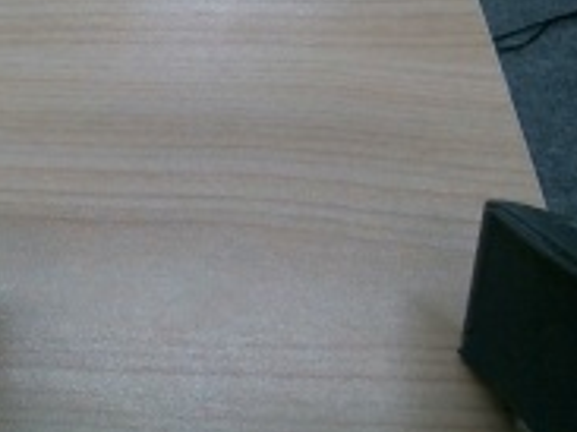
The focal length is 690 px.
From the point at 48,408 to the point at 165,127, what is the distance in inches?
2.08

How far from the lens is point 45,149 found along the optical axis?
0.378ft

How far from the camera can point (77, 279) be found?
0.340 ft

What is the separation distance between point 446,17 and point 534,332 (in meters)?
0.08

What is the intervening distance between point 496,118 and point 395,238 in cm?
3.4

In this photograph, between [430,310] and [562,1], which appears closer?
[430,310]

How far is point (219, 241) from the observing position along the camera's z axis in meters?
0.11

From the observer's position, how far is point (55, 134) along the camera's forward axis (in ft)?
0.38

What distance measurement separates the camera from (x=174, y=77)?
0.13m

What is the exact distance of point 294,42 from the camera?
13.7 cm

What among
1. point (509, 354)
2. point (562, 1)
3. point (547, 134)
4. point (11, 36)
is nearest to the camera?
point (509, 354)

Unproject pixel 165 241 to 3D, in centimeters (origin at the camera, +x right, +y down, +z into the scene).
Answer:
(-2.0, 0.4, 11.0)

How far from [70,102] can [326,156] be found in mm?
47

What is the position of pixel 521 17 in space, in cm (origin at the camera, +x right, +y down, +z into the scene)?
(35.7, -31.3, 115.6)

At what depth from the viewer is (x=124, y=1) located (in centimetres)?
13.7

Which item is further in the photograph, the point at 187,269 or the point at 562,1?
the point at 562,1

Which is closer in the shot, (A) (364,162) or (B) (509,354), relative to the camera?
(B) (509,354)

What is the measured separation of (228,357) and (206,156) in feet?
0.12

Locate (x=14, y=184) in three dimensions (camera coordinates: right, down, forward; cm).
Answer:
(-4.7, -0.5, 11.0)

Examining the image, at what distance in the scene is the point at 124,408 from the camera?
0.312ft

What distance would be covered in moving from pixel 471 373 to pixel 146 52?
80 mm

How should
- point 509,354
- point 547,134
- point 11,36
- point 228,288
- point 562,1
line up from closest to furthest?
1. point 509,354
2. point 228,288
3. point 11,36
4. point 547,134
5. point 562,1

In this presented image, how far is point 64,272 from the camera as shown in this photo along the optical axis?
0.341 feet
